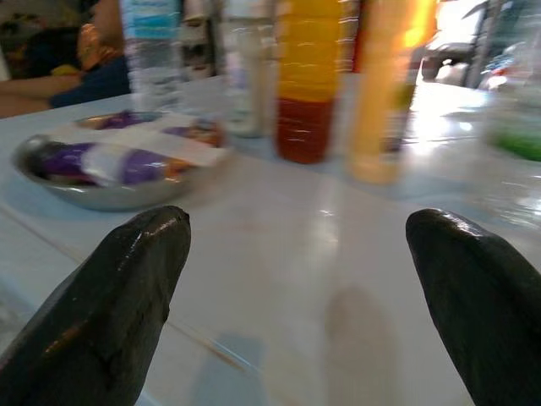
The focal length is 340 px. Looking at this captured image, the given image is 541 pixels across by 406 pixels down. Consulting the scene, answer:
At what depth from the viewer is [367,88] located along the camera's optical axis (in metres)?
0.290

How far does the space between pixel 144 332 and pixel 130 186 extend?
19.3cm

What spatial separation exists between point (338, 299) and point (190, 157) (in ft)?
0.509

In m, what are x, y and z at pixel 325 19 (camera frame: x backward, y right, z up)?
(-0.282, 0.044, 0.149)

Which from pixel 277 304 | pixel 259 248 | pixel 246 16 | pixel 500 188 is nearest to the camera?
pixel 277 304

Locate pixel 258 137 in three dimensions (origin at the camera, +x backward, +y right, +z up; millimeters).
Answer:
(-405, -15, 74)

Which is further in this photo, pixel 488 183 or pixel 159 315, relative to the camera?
pixel 488 183

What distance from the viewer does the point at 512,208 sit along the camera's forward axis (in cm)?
26.6

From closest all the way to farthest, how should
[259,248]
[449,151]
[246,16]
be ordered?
[259,248] < [246,16] < [449,151]

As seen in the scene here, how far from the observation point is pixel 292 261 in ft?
0.735

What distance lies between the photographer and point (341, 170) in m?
0.345

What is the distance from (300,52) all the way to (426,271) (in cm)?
26.0

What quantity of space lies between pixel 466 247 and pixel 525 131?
0.228 meters

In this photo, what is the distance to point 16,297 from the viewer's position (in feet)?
0.634

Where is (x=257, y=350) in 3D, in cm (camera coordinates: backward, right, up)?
(-16.8, -0.7, -7.3)

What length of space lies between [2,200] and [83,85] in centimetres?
64.5

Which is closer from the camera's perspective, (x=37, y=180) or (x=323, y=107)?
(x=37, y=180)

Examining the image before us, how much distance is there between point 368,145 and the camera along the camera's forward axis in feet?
1.005

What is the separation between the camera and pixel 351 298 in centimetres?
19.8

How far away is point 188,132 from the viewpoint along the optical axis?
320mm

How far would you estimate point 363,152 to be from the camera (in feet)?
1.025

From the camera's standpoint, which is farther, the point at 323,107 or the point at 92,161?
the point at 323,107

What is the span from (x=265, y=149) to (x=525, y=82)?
0.774 ft
